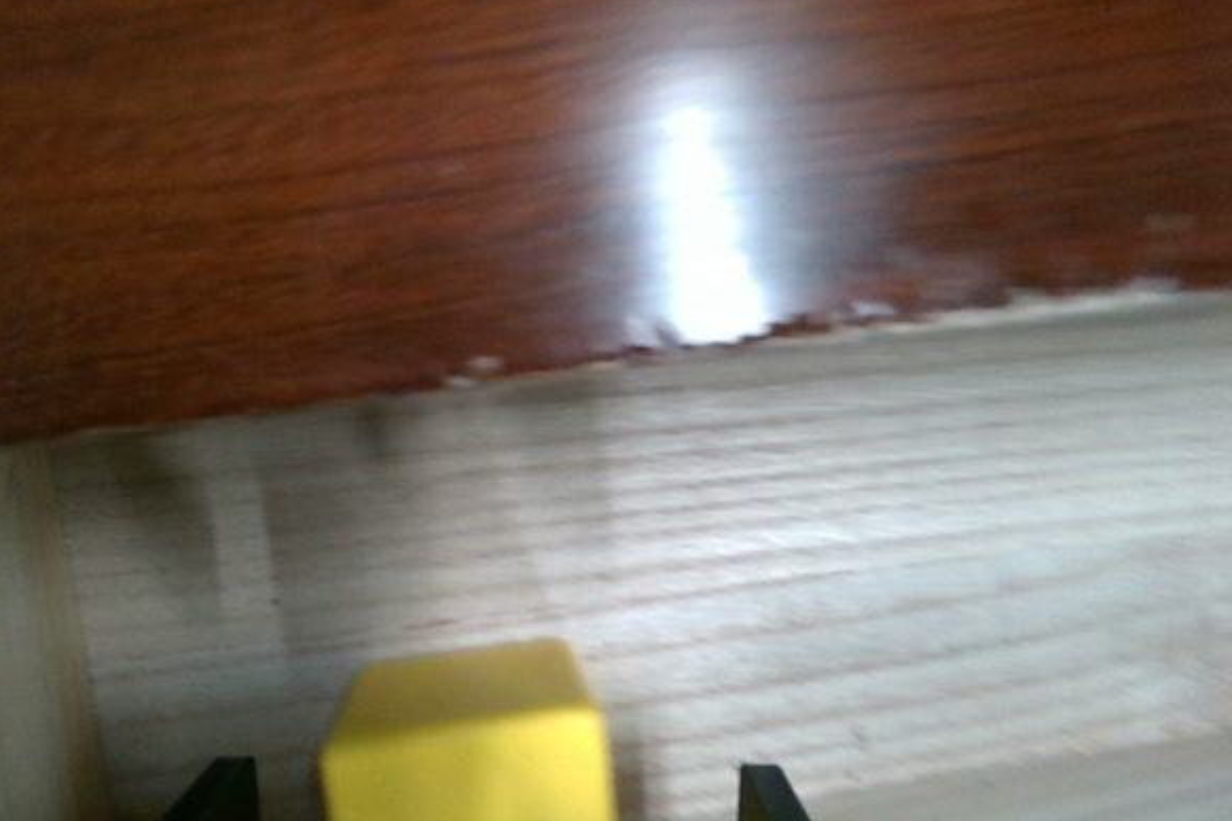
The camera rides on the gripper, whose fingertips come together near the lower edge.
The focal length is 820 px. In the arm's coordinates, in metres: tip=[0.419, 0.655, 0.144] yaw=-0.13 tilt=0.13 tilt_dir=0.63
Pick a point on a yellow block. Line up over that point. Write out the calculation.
Yellow block: pixel (466, 758)
Where the gripper would land: (506, 783)
Gap right in the picture ≈ -0.008 m
Gap up in the picture ≈ 0.011 m
Picture right, in the arm's axes = (cos(yaw), sin(yaw)) = (cos(-0.13), sin(-0.13)) = (0.992, -0.130)
Picture up, in the arm's axes = (-sin(yaw), cos(yaw)) = (0.130, 0.992)
Move = gap right * picture right + gap up * picture up = -0.008 * (0.992, -0.130) + 0.011 * (0.130, 0.992) = (-0.007, 0.012) m
New position = tip + move = (0.419, 0.655) + (-0.007, 0.012) = (0.412, 0.667) m
Length of the move = sqrt((-0.007)^2 + 0.012^2) = 0.014 m
Lined up before the move (within 0.02 m)? 0.014 < 0.02, so yes
